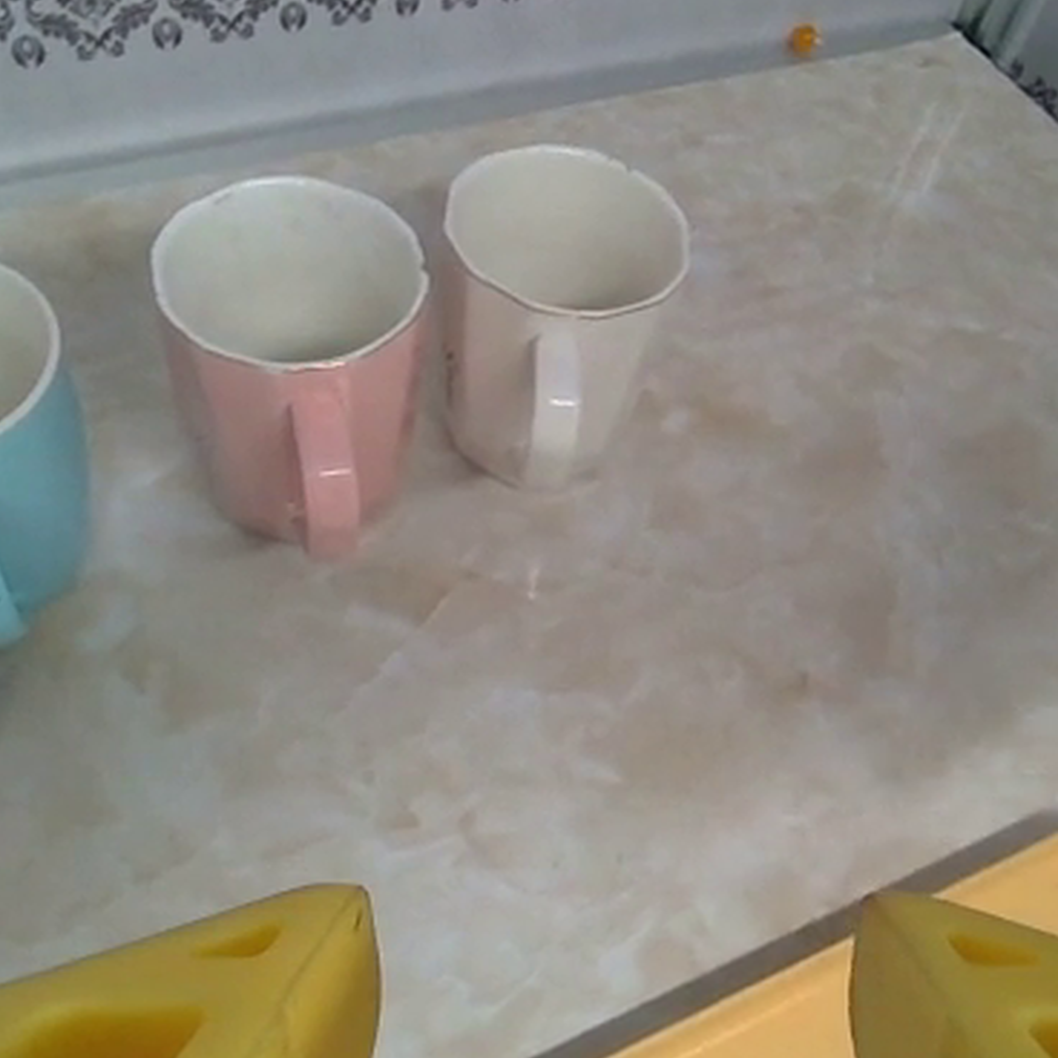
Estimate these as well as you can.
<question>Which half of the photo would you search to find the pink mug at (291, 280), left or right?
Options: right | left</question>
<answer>left</answer>
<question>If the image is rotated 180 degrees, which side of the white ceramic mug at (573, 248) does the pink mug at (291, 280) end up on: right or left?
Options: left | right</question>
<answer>right</answer>
